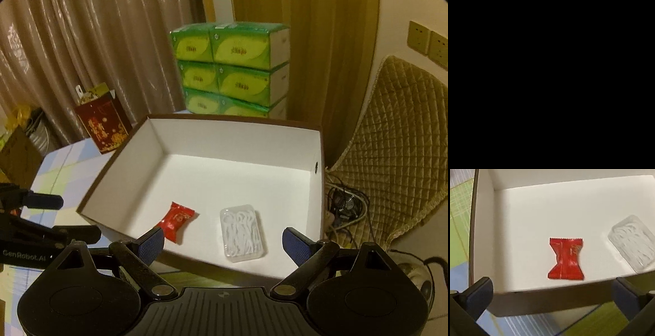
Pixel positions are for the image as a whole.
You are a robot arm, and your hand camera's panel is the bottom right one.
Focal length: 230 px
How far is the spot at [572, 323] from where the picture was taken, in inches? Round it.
About 13 inches from the camera.
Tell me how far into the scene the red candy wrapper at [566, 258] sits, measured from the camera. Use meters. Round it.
Its depth is about 0.35 meters.
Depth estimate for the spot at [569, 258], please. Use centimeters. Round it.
Roughly 35 centimeters from the viewpoint.
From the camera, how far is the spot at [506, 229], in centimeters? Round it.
Roughly 39 centimeters from the viewpoint.
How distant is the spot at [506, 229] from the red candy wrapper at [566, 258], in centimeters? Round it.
Best guess: 12 centimeters.
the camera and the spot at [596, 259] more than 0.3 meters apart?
yes
